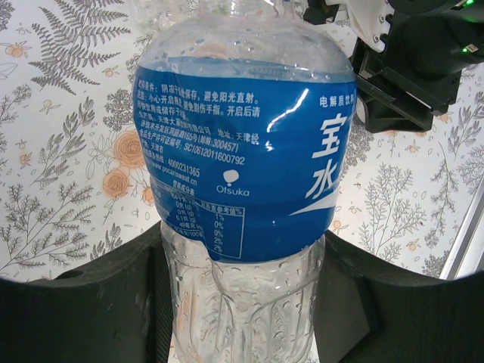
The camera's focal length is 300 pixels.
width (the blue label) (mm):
54
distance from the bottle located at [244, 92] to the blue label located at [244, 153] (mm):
13
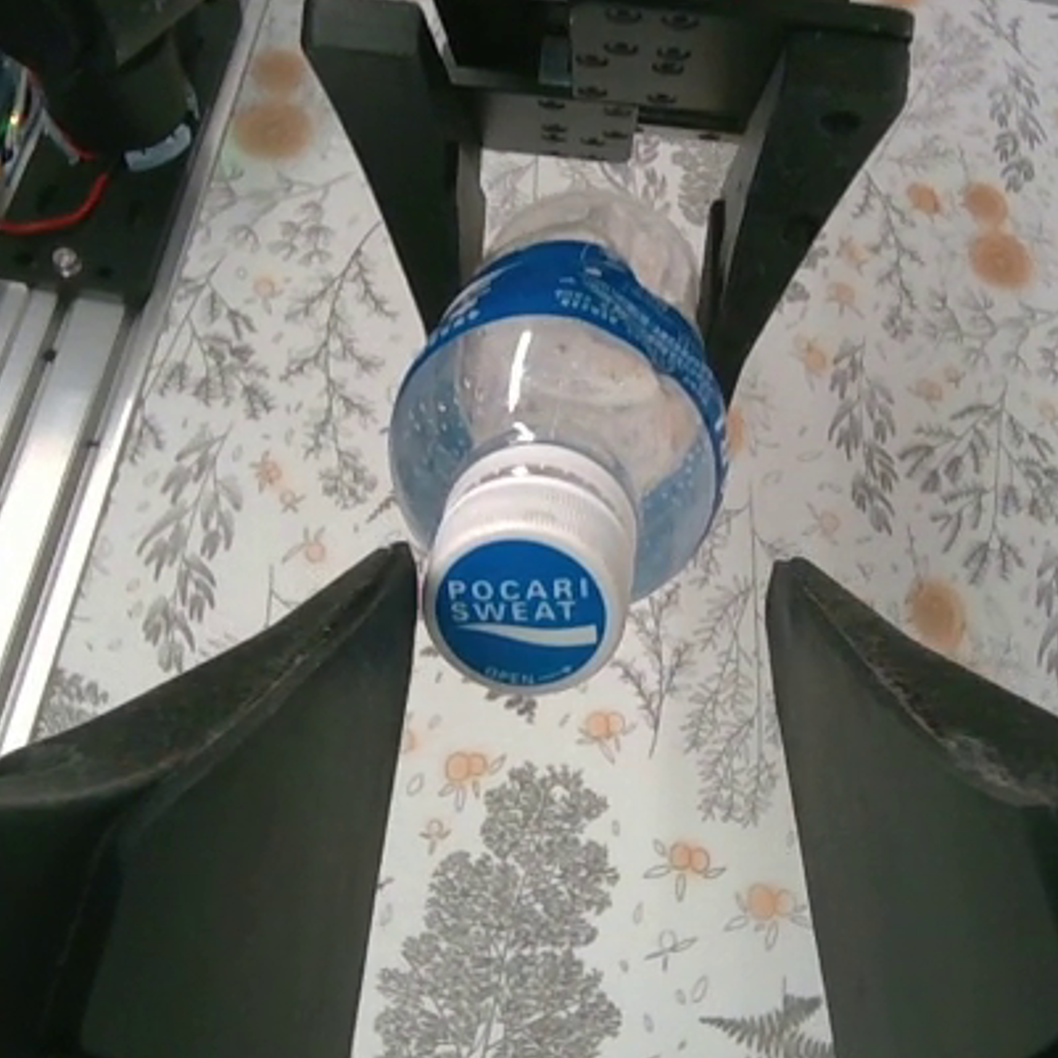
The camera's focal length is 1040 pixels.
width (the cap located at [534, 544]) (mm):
29
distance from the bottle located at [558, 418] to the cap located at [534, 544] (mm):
35
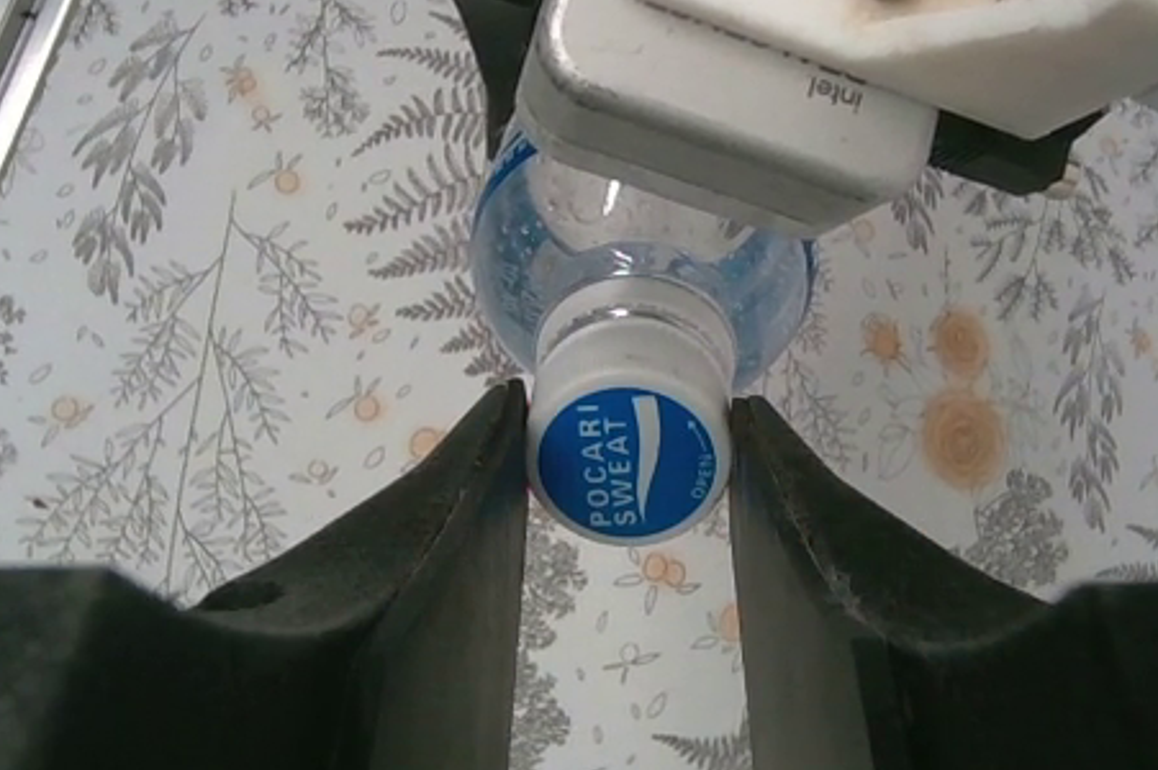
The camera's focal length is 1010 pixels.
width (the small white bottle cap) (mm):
26
